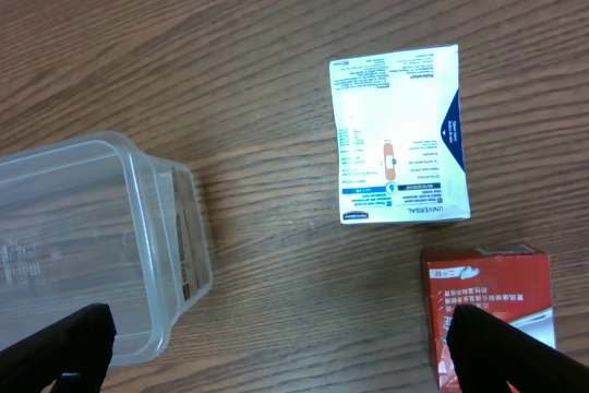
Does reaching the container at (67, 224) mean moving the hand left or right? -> left
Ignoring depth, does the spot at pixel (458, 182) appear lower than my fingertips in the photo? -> no
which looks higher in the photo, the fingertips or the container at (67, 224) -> the container at (67, 224)
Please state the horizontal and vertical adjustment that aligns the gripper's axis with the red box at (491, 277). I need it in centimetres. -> 13.5 centimetres right, 6.8 centimetres down
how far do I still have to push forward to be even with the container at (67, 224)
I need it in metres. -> about 0.211 metres
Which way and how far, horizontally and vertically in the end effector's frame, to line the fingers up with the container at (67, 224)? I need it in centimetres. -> 19.5 centimetres left, 8.8 centimetres down
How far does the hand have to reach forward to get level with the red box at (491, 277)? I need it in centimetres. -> about 10.9 centimetres
